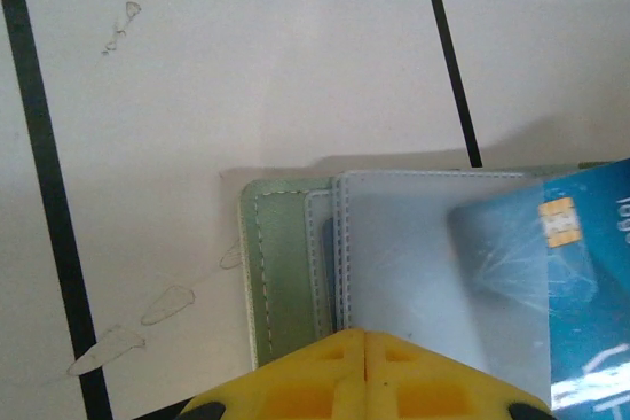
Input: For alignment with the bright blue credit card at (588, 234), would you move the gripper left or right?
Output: Right
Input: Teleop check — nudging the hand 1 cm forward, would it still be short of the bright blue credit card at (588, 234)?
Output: Yes
